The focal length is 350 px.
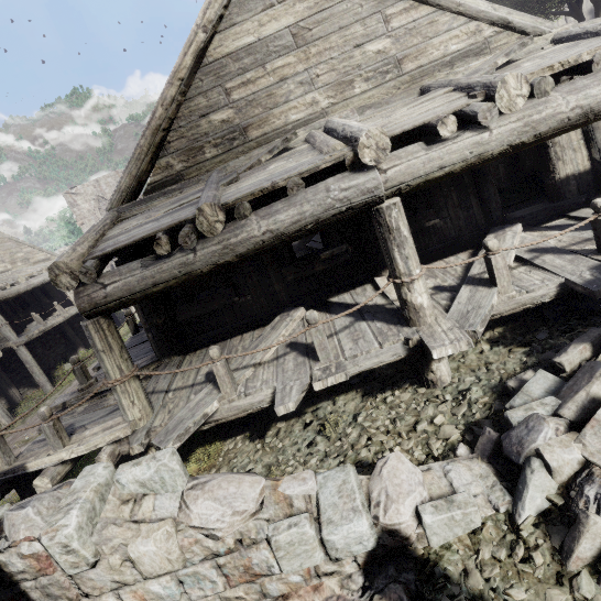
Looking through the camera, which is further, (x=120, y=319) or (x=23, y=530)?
(x=120, y=319)

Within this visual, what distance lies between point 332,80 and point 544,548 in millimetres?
7086

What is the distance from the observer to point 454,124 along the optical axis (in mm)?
4647

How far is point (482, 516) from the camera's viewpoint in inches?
135

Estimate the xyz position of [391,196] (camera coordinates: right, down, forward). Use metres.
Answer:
(1.22, -1.40, 4.81)

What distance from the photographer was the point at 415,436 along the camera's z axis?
4712mm

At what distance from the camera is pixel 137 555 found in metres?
3.08

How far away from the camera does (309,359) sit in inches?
210

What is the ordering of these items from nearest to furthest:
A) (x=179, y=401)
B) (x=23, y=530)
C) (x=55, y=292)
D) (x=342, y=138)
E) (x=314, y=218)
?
(x=23, y=530)
(x=314, y=218)
(x=342, y=138)
(x=179, y=401)
(x=55, y=292)

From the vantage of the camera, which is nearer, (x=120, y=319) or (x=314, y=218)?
(x=314, y=218)

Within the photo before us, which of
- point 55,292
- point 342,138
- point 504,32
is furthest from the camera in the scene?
point 55,292

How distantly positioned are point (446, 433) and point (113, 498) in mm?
3854

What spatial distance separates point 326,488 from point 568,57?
19.5 ft

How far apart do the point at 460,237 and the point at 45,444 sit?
864 cm

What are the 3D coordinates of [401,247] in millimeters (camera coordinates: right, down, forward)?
(1325, -704, 4718)

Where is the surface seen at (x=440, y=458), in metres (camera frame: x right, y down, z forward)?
(1.66, 1.88, 4.24)

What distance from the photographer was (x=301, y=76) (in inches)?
251

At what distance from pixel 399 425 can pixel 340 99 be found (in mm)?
5687

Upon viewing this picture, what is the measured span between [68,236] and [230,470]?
42.5 metres

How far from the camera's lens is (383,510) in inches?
138

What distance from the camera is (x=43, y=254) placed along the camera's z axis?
2180 cm

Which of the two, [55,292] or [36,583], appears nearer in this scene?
[36,583]

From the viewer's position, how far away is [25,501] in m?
3.31
